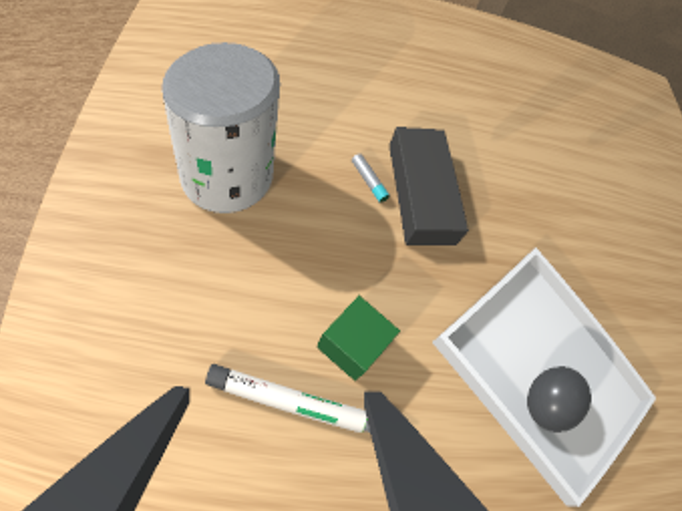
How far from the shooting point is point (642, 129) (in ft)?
1.65

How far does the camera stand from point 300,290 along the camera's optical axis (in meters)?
0.35

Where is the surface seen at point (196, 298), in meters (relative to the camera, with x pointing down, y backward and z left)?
(0.030, -0.332, 0.102)

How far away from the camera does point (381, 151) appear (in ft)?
1.35

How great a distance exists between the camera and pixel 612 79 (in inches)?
21.00

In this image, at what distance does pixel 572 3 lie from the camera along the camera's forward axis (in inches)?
41.31

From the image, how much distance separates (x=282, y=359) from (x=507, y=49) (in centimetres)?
43.1

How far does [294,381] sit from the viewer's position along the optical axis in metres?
0.32

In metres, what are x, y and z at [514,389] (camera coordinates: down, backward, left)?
(0.099, -0.339, -0.129)

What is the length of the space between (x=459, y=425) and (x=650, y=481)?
19.2cm

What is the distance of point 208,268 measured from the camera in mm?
343

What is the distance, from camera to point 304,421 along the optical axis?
309 millimetres

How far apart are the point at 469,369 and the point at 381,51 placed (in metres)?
0.33
